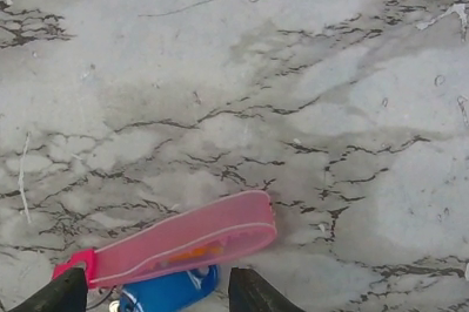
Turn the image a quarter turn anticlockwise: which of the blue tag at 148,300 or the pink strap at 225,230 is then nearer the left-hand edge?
the pink strap

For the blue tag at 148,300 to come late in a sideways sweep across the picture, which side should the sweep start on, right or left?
right

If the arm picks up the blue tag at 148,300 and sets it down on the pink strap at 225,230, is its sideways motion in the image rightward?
yes

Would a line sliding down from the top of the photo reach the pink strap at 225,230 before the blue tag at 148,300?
yes

